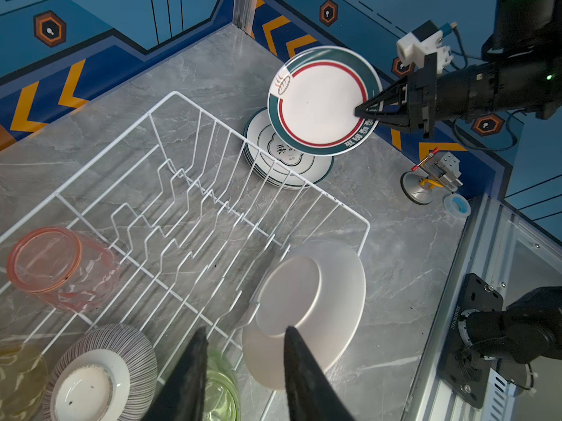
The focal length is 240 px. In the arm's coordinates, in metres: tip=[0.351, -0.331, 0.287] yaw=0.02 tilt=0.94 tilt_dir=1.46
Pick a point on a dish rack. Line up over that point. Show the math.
Dish rack: pixel (195, 222)
Where the gripper would land: (211, 335)
Offset right in the image ≈ -0.035 m
Offset up in the image ≈ 0.157 m
Image right, in the arm's axes = (cos(yaw), sin(yaw)) = (cos(0.02), sin(0.02)) = (1.000, 0.020)
Image up, in the arm's axes = (-sin(yaw), cos(yaw)) = (-0.020, 1.000)
Move = offset right × image right + offset up × image up = -0.035 × (1.000, 0.020) + 0.157 × (-0.020, 1.000) = (-0.038, 0.156) m
Target = tip + move = (0.351, -0.331) + (-0.038, 0.156) = (0.313, -0.175) m
Length of the move = √((-0.038)² + 0.156²) = 0.161 m
Lined up before the move (within 0.02 m)? 0.161 ≥ 0.02, so no
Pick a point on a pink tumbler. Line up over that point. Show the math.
Pink tumbler: pixel (61, 266)
Where the gripper would land: (211, 335)
Offset right in the image ≈ -0.154 m
Offset up in the image ≈ 0.060 m
Image right, in the arm's axes = (cos(yaw), sin(yaw)) = (cos(0.02), sin(0.02)) = (1.000, 0.020)
Image up, in the arm's axes = (-sin(yaw), cos(yaw)) = (-0.020, 1.000)
Move = offset right × image right + offset up × image up = -0.154 × (1.000, 0.020) + 0.060 × (-0.020, 1.000) = (-0.155, 0.057) m
Target = tip + move = (0.351, -0.331) + (-0.155, 0.057) = (0.196, -0.274) m
Length of the move = √((-0.155)² + 0.057²) = 0.165 m
Lined up before the move (within 0.02 m)? 0.165 ≥ 0.02, so no
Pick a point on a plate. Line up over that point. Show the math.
Plate: pixel (326, 81)
Where the gripper would land: (211, 335)
Offset right in the image ≈ 0.163 m
Offset up in the image ≈ 0.348 m
Image right, in the arm's axes = (cos(yaw), sin(yaw)) = (cos(0.02), sin(0.02)) = (1.000, 0.020)
Image up, in the arm's axes = (-sin(yaw), cos(yaw)) = (-0.020, 1.000)
Move = offset right × image right + offset up × image up = 0.163 × (1.000, 0.020) + 0.348 × (-0.020, 1.000) = (0.156, 0.351) m
Target = tip + move = (0.351, -0.331) + (0.156, 0.351) = (0.507, 0.020) m
Length of the move = √(0.156² + 0.351²) = 0.384 m
Lined up before the move (within 0.02 m)? 0.384 ≥ 0.02, so no
